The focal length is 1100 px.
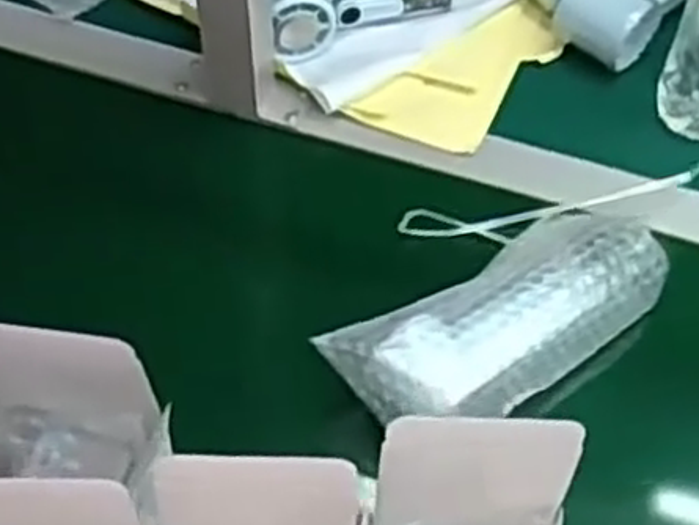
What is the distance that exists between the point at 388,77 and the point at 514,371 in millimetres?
281

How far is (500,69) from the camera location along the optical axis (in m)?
0.815

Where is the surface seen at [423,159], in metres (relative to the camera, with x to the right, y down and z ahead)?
(0.051, -0.069, 0.776)

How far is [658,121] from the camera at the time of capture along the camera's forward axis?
0.796 m

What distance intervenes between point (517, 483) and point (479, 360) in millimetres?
213

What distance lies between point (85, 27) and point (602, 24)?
1.234ft

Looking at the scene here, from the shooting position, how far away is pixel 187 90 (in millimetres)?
820

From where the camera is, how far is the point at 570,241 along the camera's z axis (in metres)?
0.667

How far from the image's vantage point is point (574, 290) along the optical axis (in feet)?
2.098

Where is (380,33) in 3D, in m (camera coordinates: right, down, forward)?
(0.023, -0.164, 0.822)

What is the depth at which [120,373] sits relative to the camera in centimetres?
40.1

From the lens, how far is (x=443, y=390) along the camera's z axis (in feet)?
1.961

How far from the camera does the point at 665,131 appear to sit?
0.795m

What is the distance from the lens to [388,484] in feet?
1.306

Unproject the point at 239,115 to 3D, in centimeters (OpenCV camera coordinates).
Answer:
(-7.7, -10.0, 78.5)

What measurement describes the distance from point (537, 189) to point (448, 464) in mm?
403
